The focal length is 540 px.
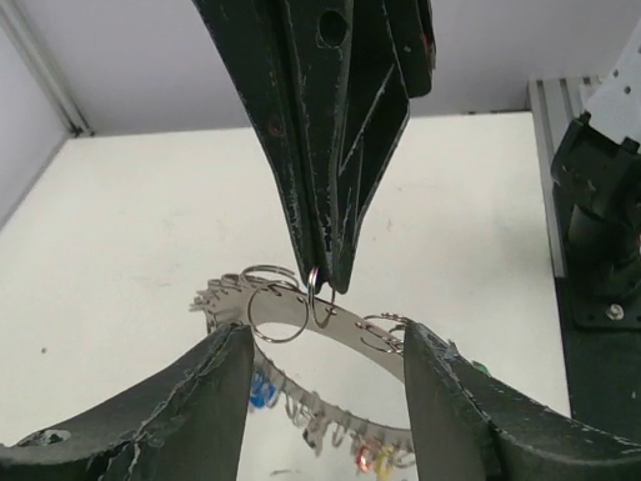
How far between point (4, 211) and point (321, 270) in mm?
716

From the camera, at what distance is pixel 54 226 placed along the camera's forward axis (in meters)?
0.709

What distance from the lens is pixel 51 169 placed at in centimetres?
80.1

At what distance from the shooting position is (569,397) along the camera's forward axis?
1.427 feet

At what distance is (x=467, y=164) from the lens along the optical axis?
64.7 cm

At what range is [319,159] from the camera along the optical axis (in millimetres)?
165

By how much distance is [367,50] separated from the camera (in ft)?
0.604

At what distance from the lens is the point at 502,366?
464 millimetres

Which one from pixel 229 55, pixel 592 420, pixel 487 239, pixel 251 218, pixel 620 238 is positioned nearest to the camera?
pixel 229 55

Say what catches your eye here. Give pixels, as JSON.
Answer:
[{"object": "keyring", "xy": [294, 317]}]

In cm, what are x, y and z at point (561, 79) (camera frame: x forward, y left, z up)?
(73.0, -32.4, 21.6)

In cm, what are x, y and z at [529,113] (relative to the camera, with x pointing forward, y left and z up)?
(69.2, -26.6, 16.2)

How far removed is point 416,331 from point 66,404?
488 mm

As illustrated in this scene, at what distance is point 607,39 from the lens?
68.8 cm

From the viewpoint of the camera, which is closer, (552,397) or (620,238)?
(552,397)

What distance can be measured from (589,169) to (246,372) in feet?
1.284

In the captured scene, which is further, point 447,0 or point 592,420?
point 447,0

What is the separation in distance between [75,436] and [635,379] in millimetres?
474
